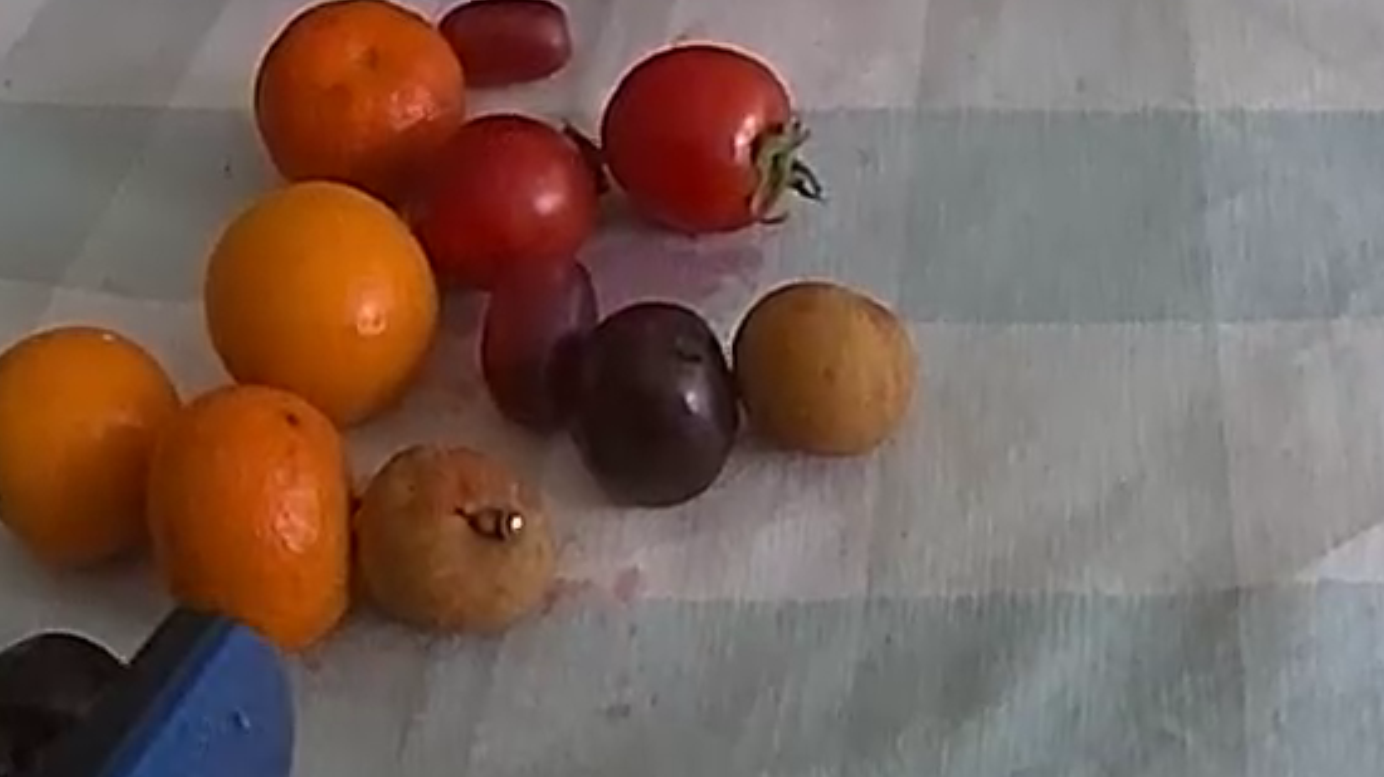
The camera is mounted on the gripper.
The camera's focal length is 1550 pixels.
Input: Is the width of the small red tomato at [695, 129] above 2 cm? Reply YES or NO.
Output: YES.
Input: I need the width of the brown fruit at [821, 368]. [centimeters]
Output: Around 2.7 cm across.
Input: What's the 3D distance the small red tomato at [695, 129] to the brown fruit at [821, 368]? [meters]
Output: Approximately 0.055 m.
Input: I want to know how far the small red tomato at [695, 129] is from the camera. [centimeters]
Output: 25.9 cm.
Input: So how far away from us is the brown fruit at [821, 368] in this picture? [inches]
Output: Looks like 8.9 in.
